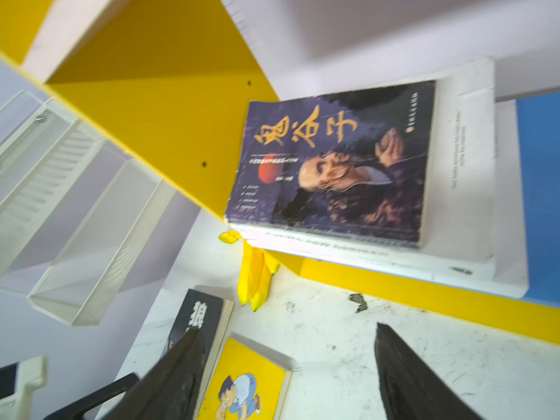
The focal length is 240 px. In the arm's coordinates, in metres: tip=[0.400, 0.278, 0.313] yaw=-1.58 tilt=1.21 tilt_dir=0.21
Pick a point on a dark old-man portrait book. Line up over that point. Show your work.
Dark old-man portrait book: at (332, 164)
Spot straight below the gripper: (405, 391)
Offset right in the picture ≈ 0.014 m, after correcting for the viewing angle (in raw pixels, the point is left of the landing spot)
Offset up in the picture ≈ 0.155 m
Picture right, in the arm's axes = (cos(yaw), sin(yaw)) = (cos(-1.58), sin(-1.58)) = (-0.009, -1.000)
Picture up, in the arm's axes = (-sin(yaw), cos(yaw)) = (1.000, -0.009)
Move = offset right * picture right + offset up * picture up = 0.014 * (-0.009, -1.000) + 0.155 * (1.000, -0.009) = (0.155, -0.015) m
New position = tip + move = (0.400, 0.278) + (0.155, -0.015) = (0.555, 0.263) m
Length of the move = sqrt(0.155^2 + (-0.015)^2) = 0.156 m
Lined up already (within 0.02 m)? 0.156 >= 0.02, so no
